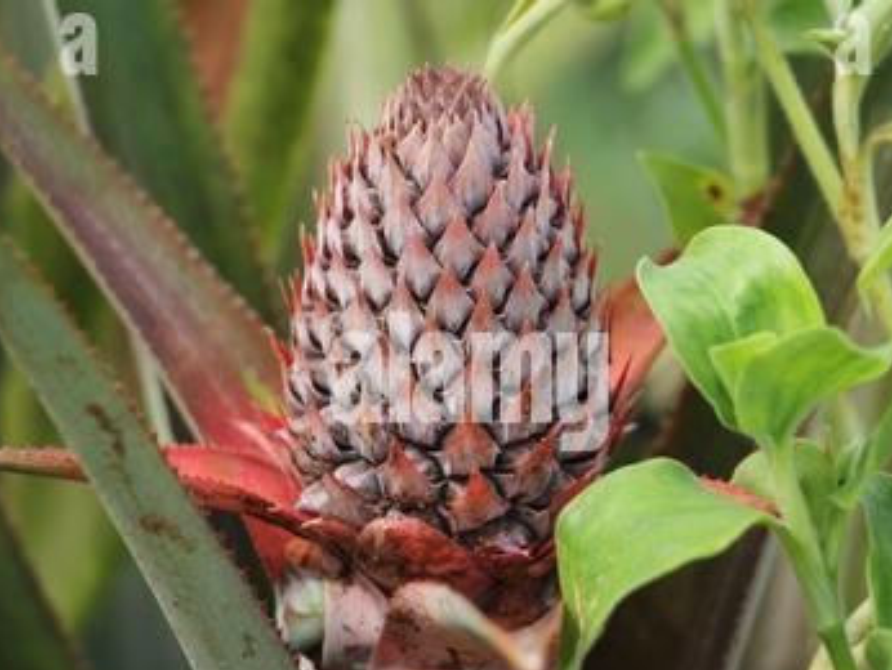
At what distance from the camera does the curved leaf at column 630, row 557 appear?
64.4 centimetres
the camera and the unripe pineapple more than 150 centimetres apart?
no
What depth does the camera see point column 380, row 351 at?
72.8 centimetres
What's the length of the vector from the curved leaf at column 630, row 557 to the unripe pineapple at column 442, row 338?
10.1 centimetres
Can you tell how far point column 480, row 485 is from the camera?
72.3 centimetres
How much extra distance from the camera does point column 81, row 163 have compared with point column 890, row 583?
12.6 centimetres
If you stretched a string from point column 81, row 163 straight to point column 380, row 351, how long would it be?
13.5 centimetres
